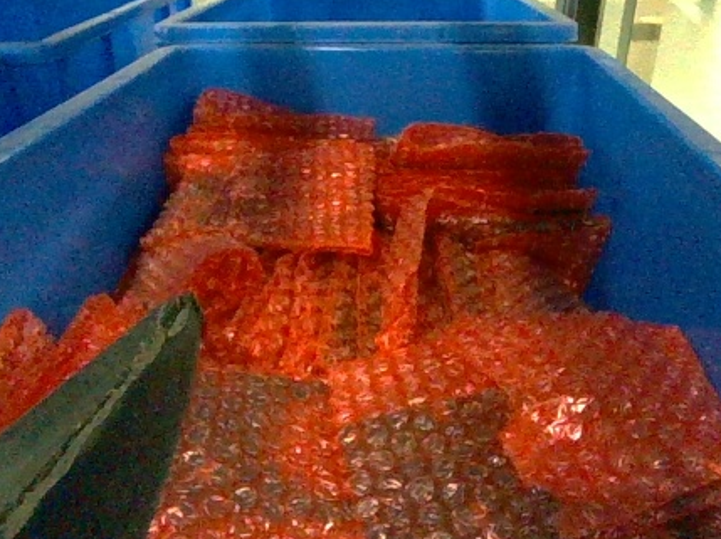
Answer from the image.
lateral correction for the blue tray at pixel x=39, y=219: Left.
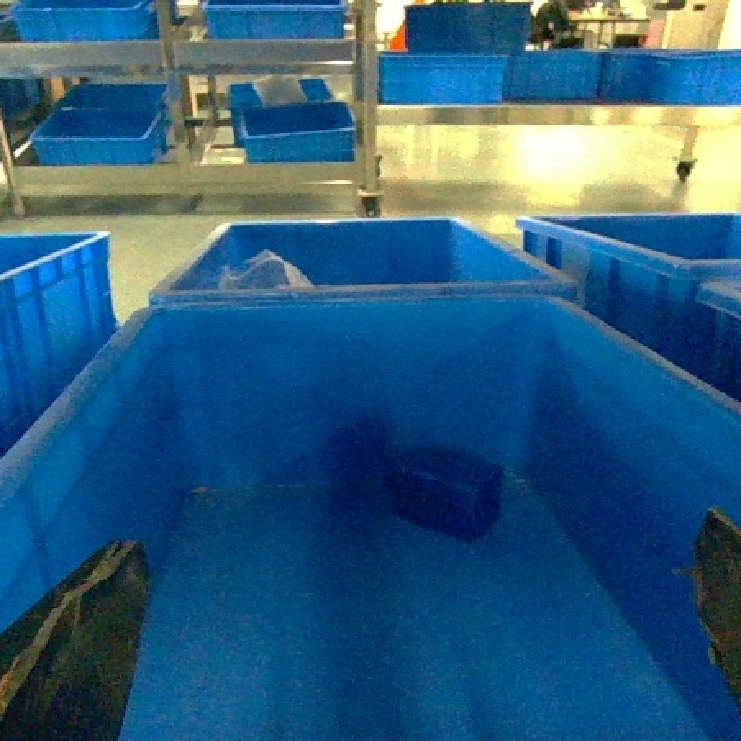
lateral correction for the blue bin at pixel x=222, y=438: Left.
